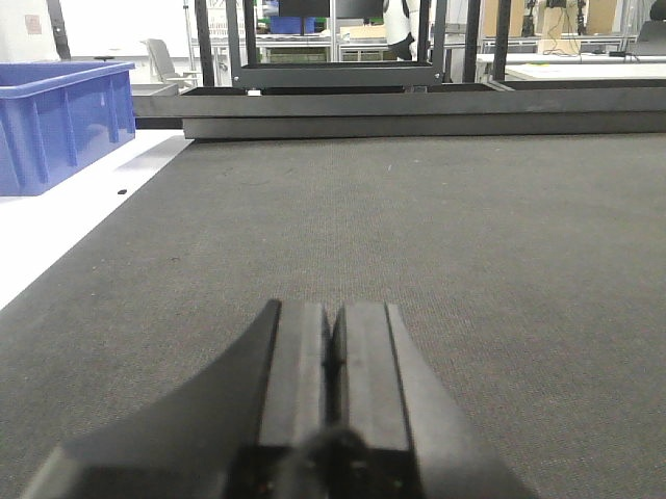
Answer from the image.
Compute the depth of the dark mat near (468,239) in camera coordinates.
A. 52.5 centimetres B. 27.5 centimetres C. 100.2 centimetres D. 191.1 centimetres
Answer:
A
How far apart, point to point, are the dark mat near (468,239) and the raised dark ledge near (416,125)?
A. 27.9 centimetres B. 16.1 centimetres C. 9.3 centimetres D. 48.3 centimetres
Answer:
D
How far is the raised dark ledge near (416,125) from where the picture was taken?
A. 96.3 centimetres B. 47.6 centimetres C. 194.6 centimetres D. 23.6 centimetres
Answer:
A
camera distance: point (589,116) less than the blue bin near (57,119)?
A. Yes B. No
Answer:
B
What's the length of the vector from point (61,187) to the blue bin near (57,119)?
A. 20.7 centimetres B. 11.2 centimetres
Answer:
B
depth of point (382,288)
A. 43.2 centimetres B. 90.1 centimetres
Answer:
A
